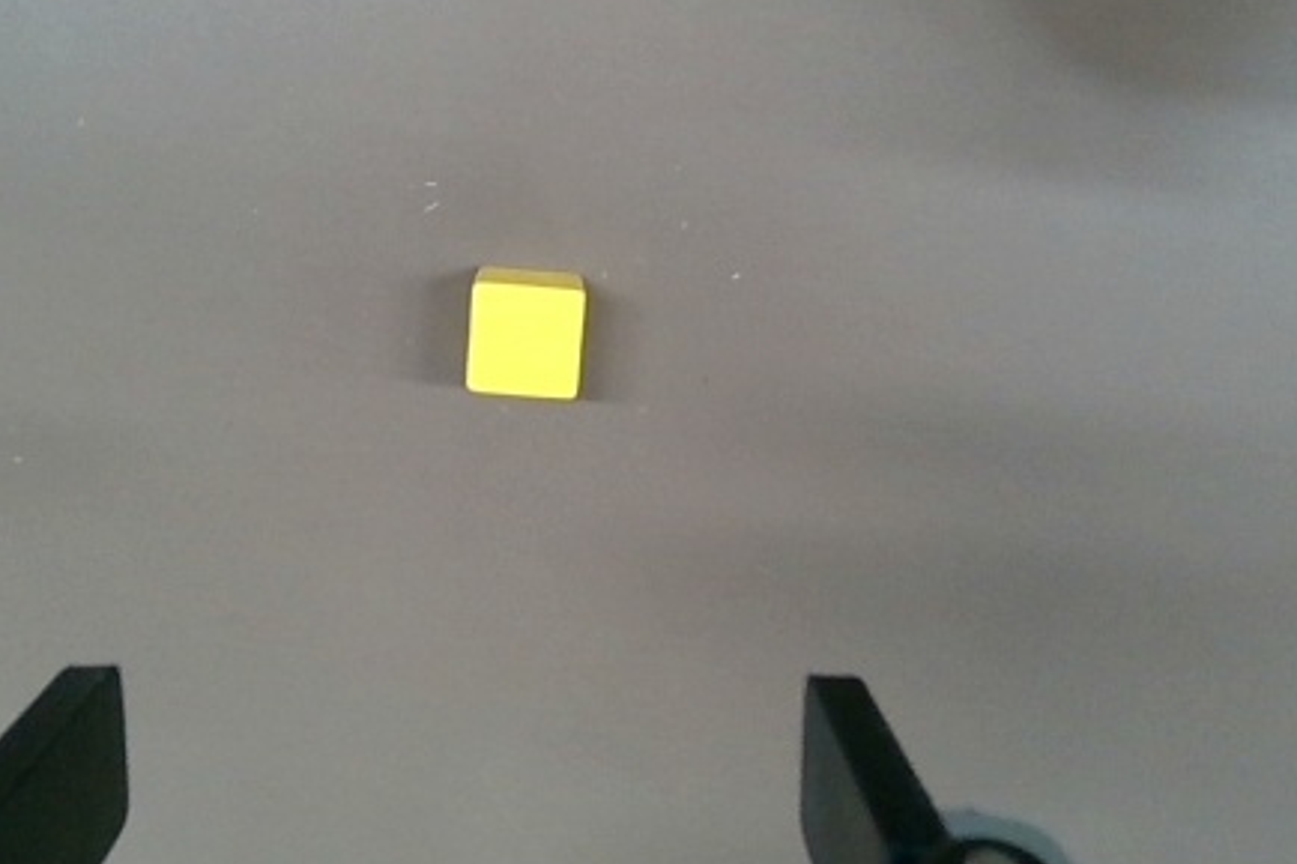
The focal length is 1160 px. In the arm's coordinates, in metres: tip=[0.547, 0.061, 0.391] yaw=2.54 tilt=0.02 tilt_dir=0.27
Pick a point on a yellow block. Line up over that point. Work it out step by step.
Yellow block: pixel (527, 315)
Spot straight below the gripper: (529, 314)
Offset right in the image ~ -0.001 m
Offset up in the image ~ -0.001 m
Image right, in the arm's axes = (cos(yaw), sin(yaw)) = (cos(2.54), sin(2.54)) = (-0.824, 0.566)
Image up, in the arm's axes = (-sin(yaw), cos(yaw)) = (-0.566, -0.824)
Move = offset right * image right + offset up * image up = -0.001 * (-0.824, 0.566) + (-0.001) * (-0.566, -0.824) = (0.001, 0.000) m
Goal = tip + move = (0.547, 0.061) + (0.001, 0.000) = (0.548, 0.061) m
Length of the move = sqrt(0.001**2 + 0.000**2) = 0.001 m
Lined up already (within 0.02 m)? 0.001 < 0.02, so yes
